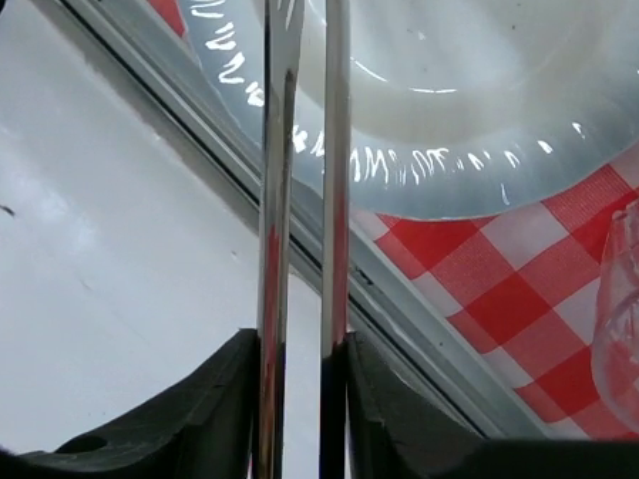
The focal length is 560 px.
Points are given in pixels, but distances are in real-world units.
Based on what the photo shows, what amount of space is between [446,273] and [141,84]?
0.198m

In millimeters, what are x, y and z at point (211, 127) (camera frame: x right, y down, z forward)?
(-60, -62, 314)

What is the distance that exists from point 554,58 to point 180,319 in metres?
0.284

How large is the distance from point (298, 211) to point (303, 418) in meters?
0.158

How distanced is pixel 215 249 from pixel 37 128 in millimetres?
137

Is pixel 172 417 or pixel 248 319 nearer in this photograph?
pixel 172 417

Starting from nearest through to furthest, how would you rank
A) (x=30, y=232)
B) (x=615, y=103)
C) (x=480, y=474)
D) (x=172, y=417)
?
1. (x=480, y=474)
2. (x=172, y=417)
3. (x=615, y=103)
4. (x=30, y=232)

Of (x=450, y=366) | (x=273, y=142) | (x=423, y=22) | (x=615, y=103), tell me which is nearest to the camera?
(x=273, y=142)

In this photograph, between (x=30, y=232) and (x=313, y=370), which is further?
(x=30, y=232)

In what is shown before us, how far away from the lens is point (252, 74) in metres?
0.249

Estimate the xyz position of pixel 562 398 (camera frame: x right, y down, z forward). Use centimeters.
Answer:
(13.2, 8.7, 29.7)

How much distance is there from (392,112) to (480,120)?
39 mm

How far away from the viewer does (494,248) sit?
0.277 metres

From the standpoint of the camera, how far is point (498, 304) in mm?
287

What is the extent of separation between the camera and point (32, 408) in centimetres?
51.5

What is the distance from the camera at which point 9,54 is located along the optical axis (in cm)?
33.7

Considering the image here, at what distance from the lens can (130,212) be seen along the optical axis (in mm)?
362

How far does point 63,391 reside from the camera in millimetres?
484

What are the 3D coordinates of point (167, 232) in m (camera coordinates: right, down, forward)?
(-0.097, -0.004, 0.358)

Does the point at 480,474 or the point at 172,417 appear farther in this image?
the point at 172,417

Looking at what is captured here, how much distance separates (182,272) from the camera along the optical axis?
14.51 inches

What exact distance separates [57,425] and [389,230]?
403mm

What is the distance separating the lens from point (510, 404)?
32.7cm
